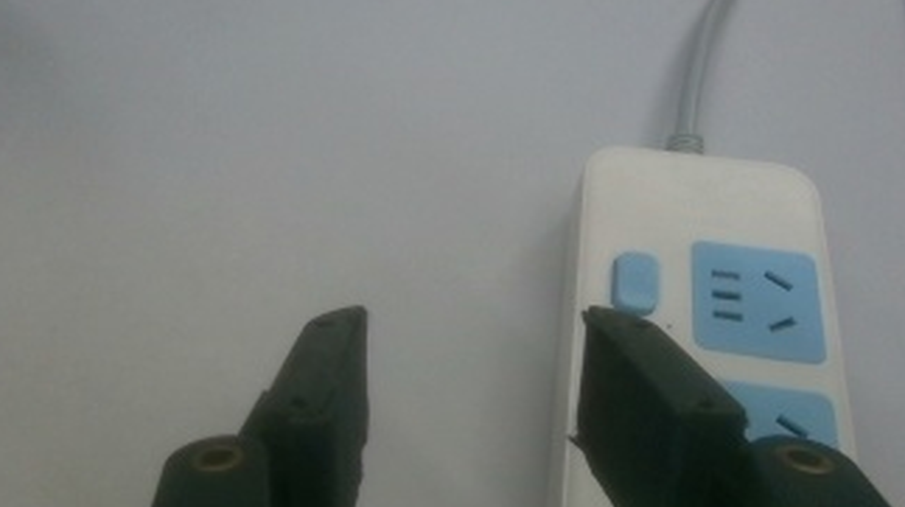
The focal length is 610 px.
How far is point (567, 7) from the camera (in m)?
0.259
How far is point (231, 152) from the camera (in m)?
0.229
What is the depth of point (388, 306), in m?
0.200
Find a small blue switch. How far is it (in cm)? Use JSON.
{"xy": [634, 264], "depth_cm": 17.0}
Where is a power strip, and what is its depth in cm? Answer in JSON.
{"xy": [696, 242], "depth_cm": 17.3}
